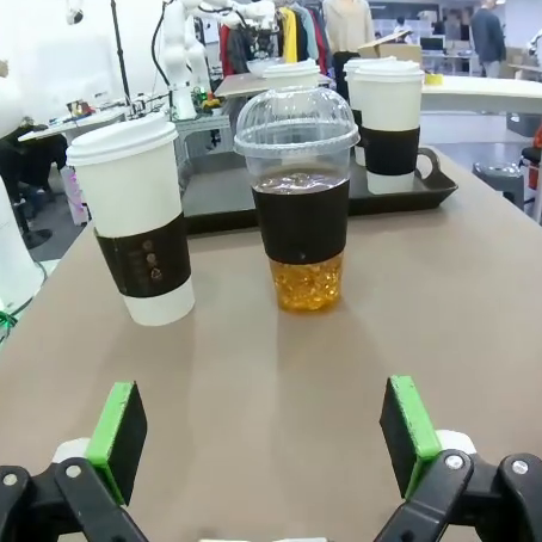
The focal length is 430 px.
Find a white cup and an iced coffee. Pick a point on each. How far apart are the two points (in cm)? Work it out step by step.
White cup: at (139, 220), depth ≈ 31.0 cm
Iced coffee: at (297, 197), depth ≈ 29.5 cm
Offset in the image plane ≈ 11.7 cm
Depth offset = 31.0 - 29.5 = 1.5 cm
Total distance = √(offset in the image plane² + depth offset²) = √(11.7² + 1.5²) = 11.8 cm
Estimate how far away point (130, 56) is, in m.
2.370
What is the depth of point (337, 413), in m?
0.262
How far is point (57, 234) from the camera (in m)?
3.002
